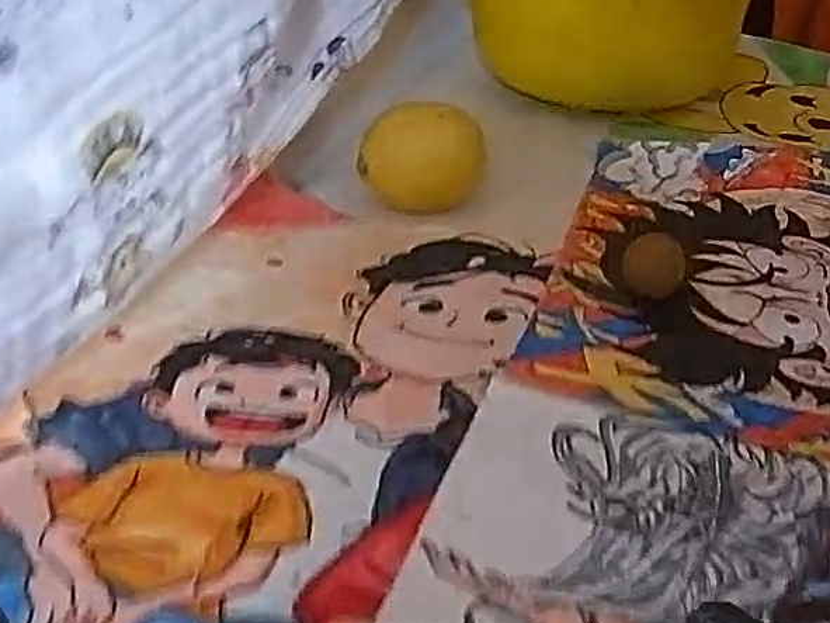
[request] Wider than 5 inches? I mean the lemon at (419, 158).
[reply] No
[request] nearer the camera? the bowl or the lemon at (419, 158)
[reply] The lemon
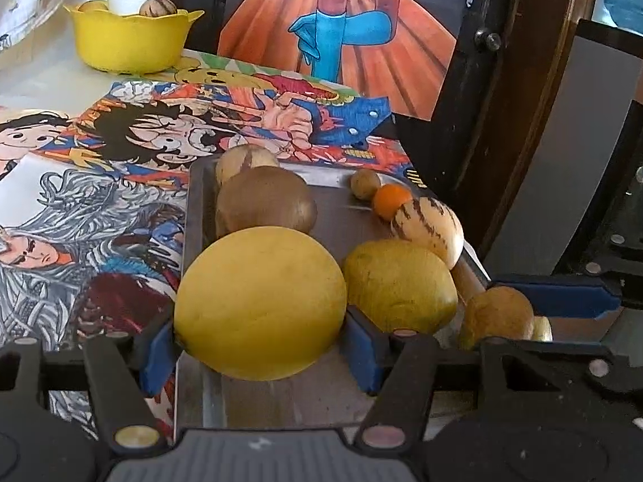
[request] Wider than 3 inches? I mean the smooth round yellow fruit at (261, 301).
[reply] No
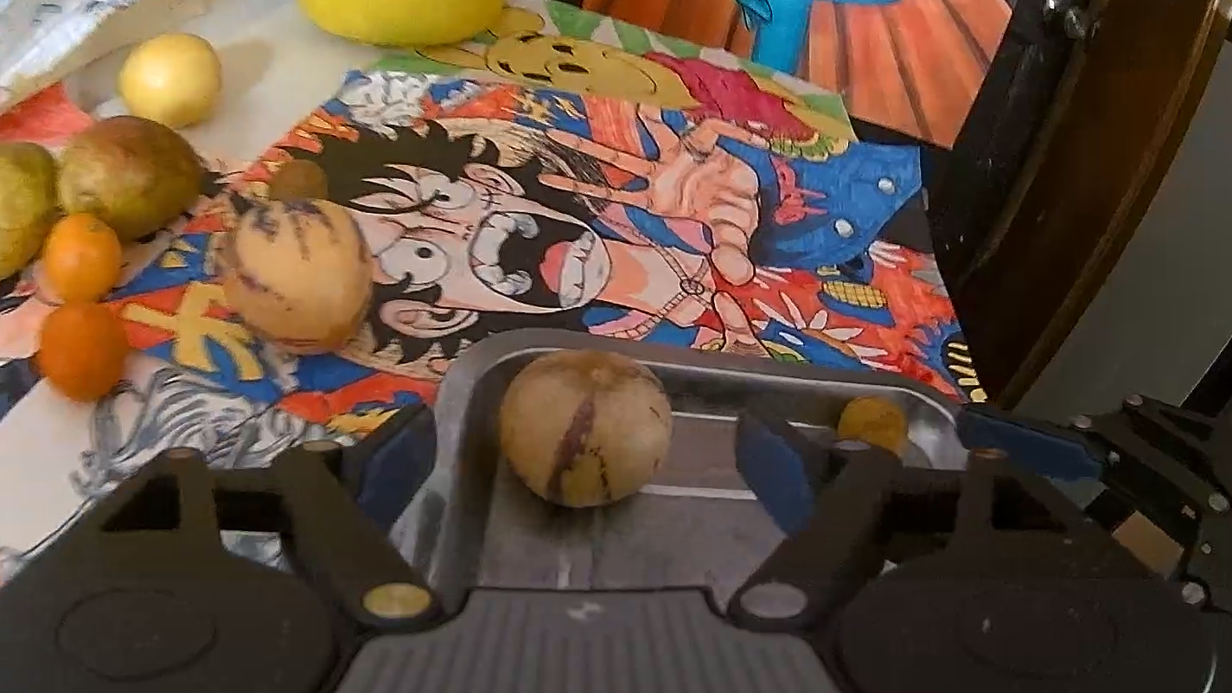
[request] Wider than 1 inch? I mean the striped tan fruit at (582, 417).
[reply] Yes
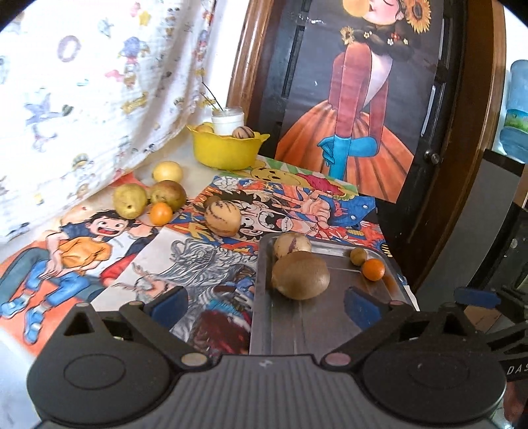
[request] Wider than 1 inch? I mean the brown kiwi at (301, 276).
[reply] Yes
